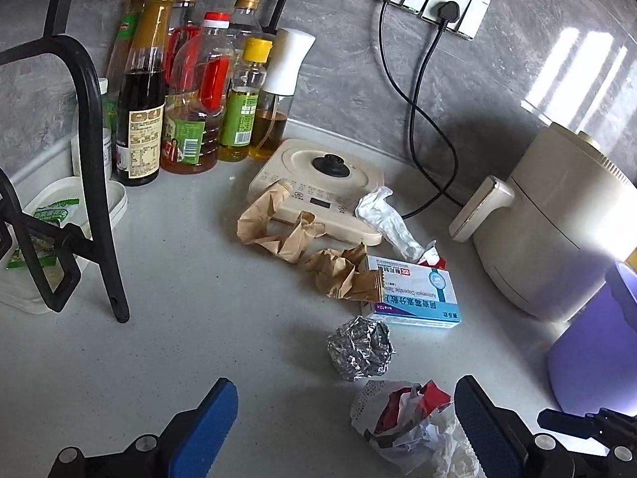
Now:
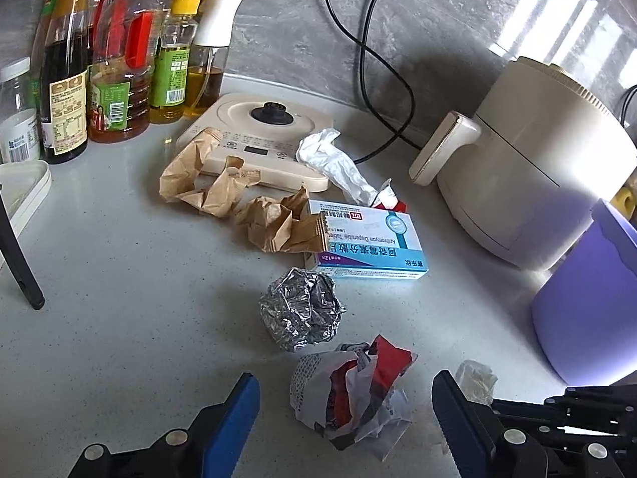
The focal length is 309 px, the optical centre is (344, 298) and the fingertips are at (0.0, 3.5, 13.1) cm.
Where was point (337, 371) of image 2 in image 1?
[395, 393]
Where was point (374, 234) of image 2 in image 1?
[419, 289]
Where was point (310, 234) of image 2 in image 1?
[369, 287]
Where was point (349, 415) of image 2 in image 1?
[395, 424]
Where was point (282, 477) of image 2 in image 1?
out of view
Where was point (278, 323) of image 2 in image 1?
[344, 359]
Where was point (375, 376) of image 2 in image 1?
[420, 402]
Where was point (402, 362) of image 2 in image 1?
[441, 396]
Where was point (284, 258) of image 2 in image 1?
[345, 304]
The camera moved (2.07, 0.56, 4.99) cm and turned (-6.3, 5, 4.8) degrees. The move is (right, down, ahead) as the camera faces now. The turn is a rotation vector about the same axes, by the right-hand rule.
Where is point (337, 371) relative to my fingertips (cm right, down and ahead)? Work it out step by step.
Match in image 1: (395, 393)
Lens distortion: too large to triangulate
Estimated depth: about 14.0 cm
Right of the camera = (x - centre x) * depth / focal length = (337 - 344) * 14.0 / 309 = -0.3 cm
Down from the camera = (y - centre y) * depth / focal length = (371 - 298) * 14.0 / 309 = 3.3 cm
Offset = (right, down, depth) - fingertips = (-0.3, 3.3, 14.0) - (0.0, 3.5, 13.1) = (-0.3, -0.2, 0.9) cm
Between the fingers? maybe
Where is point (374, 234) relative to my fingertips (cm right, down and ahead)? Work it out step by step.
Match in image 1: (419, 289)
Lens distortion: small
Corrected for the turn = (419, 289) rotated by (6.3, -5, -4.8) degrees = (389, 250)
Shift in y = 250 - 234 = 16 px
Pixels from centre = 250 - 298 = -48 px
Depth = (focal length * move down - pixels from centre * move ahead) / shift = (309 * 0.56 - (-48) * 4.99) / 16 = (173.04 - (-239.52)) / 16 = 412.56 / 16 = 25.8 cm
Right of the camera = (x - centre x) * depth / focal length = (374 - 344) * 25.8 / 309 = 2.5 cm
Down from the camera = (y - centre y) * depth / focal length = (234 - 298) * 25.8 / 309 = -5.3 cm
Offset = (right, down, depth) - fingertips = (2.5, -5.3, 25.8) - (0.0, 3.5, 13.1) = (2.5, -8.8, 12.7) cm
Between the fingers? no
